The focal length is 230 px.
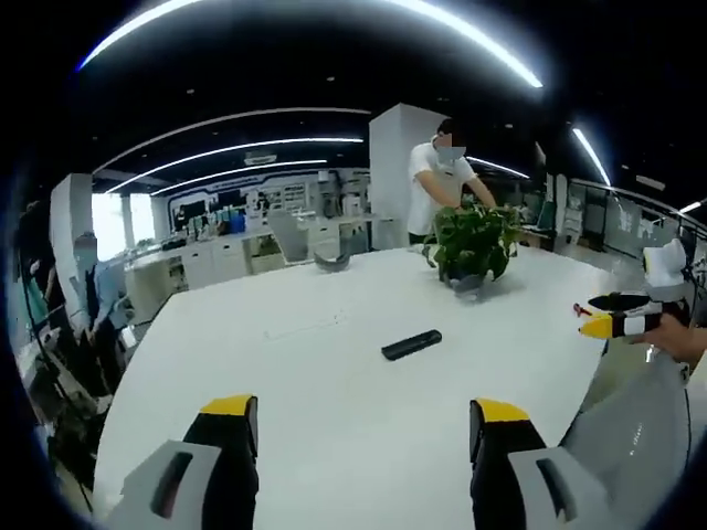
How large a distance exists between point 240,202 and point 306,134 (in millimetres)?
2059

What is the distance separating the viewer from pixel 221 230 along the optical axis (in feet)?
9.004

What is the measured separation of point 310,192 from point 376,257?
14.180ft

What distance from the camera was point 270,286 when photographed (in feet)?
2.930

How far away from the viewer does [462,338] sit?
51.8 centimetres

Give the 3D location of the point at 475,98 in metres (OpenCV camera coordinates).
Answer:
(1.387, -2.365, 2.019)

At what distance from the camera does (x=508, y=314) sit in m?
0.596

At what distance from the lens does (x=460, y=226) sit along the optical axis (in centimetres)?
73.8

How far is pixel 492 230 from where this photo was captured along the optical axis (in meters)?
0.712

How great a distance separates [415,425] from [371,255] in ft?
3.341

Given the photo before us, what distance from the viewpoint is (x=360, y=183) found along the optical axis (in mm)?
5079

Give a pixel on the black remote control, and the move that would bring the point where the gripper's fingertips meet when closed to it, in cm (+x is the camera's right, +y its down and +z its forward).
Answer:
(412, 345), offset (10.4, 8.3, 37.4)

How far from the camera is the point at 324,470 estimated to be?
242mm

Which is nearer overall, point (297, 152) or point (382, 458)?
point (382, 458)

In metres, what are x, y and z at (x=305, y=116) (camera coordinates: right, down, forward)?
(-0.980, -2.693, 2.939)

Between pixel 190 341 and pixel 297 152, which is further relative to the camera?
pixel 297 152

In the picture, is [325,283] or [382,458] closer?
[382,458]

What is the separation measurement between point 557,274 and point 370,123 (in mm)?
3428
